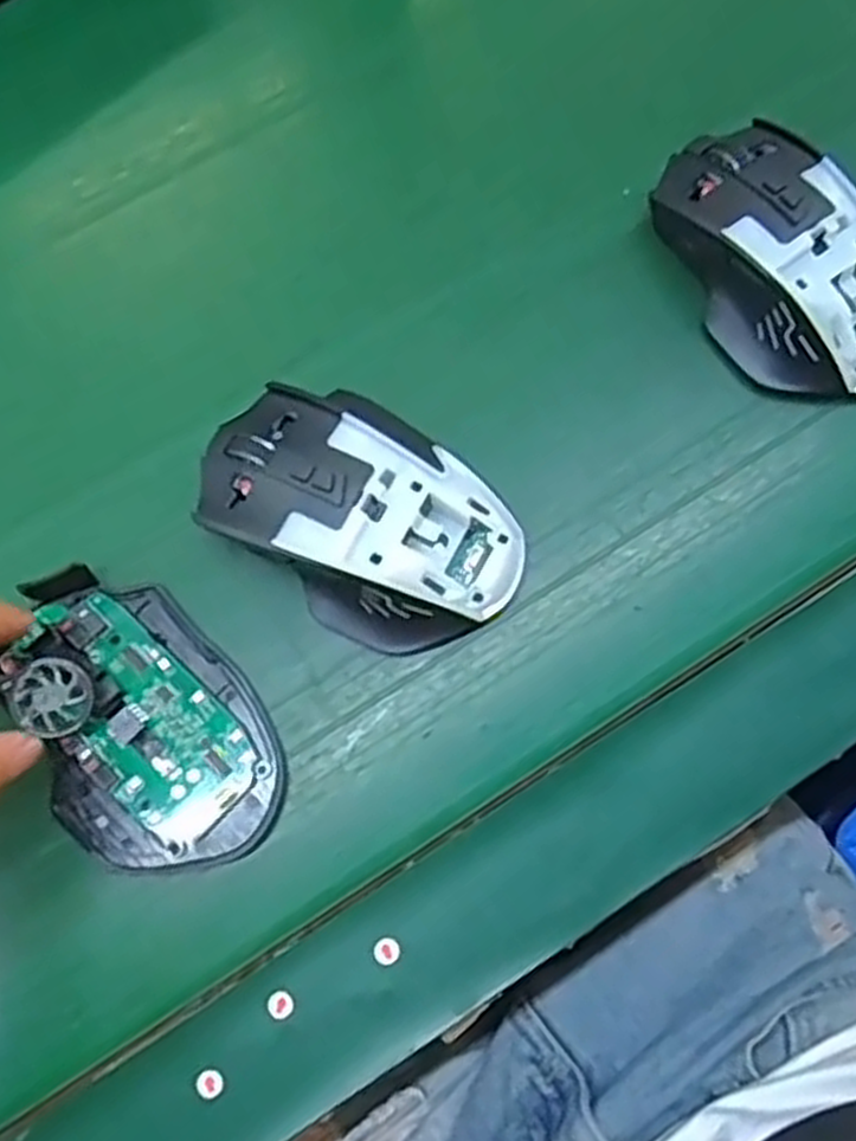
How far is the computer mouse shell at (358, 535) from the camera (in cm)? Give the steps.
Opposite edges: (237, 416), (489, 622)
True size ≈ 11.4 cm
Size in the image = sqrt((489 - 237)^2 + (622 - 416)^2) = 325 px
Focal length ≈ 950 px
Depth = focal length * true size / size in the image = 950 * 11.4 / 325 = 33.3 cm
